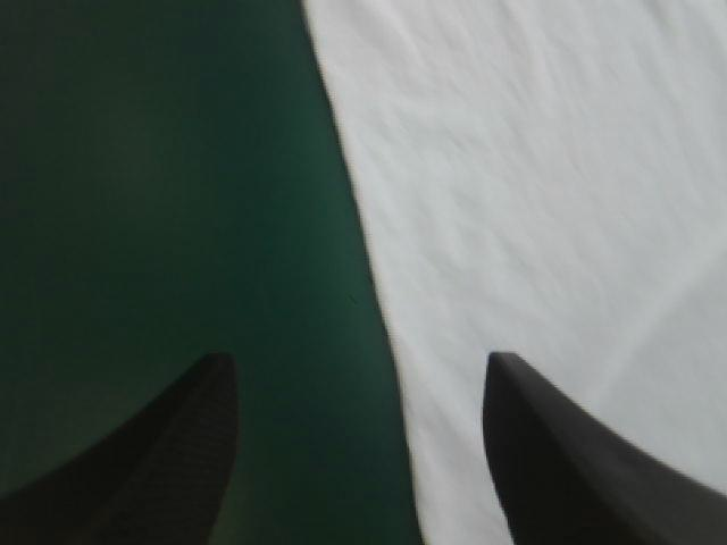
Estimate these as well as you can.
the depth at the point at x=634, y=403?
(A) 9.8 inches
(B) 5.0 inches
(A)
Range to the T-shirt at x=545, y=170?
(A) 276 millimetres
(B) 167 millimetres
(A)
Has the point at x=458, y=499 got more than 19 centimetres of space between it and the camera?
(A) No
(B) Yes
(B)
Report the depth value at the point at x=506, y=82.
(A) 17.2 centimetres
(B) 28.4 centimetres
(B)
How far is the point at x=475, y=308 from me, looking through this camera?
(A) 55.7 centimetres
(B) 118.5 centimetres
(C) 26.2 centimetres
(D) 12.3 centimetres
(C)
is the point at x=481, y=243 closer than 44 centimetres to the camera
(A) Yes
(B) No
(A)
